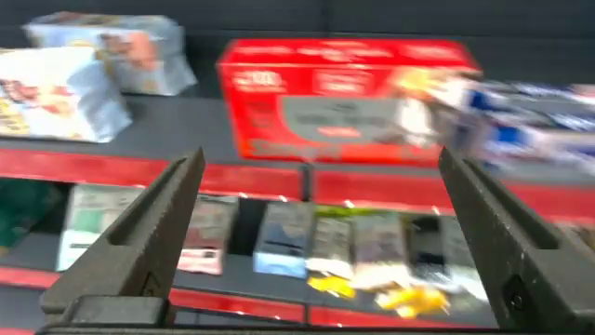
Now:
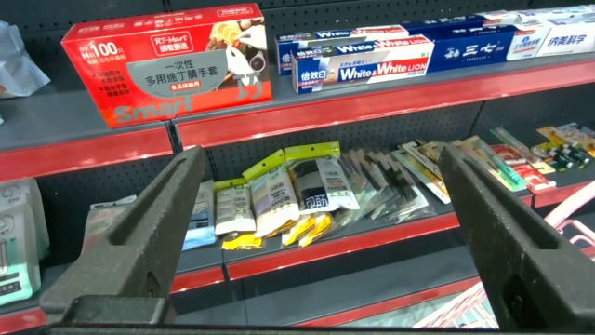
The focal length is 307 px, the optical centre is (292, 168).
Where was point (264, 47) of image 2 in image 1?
[459, 106]
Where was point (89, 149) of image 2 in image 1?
[211, 175]
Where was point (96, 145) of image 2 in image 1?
[223, 173]
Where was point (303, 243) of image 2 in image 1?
[403, 313]
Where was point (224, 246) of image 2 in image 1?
[311, 282]
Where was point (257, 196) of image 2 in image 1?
[359, 238]
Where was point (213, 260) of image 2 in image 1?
[295, 295]
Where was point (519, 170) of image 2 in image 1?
out of view
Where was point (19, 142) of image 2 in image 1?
[154, 151]
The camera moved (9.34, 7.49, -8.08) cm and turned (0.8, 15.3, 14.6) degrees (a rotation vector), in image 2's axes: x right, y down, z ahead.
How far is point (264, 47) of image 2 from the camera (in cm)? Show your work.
In image 1: (459, 106)
Lens distortion: small
With the camera's turn undone = (459, 106) rotated by (-0.8, -15.3, -14.6) degrees = (347, 89)
Shift in x = 347 − 264 = 83 px
Pixels from centre = 347 − 292 = 55 px
Depth = (focal length × move right − pixels from centre × move ahead) / shift = (307 × 9.34 − 55 × (-8.08)) / 83 = (2867.38 − (-444.4)) / 83 = 3311.78 / 83 = 39.9 cm
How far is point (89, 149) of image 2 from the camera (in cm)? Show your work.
In image 1: (211, 175)
Lens distortion: small
With the camera's turn undone = (211, 175) rotated by (-0.8, -15.3, -14.6) degrees = (121, 214)
Shift in y = 214 − 149 = 65 px
Pixels from centre = 214 − 168 = 46 px
Depth = (focal length × move down − pixels from centre × move ahead) / shift = (307 × 7.49 − 46 × (-8.08)) / 65 = (2299.43 − (-371.68)) / 65 = 2671.11 / 65 = 41.1 cm
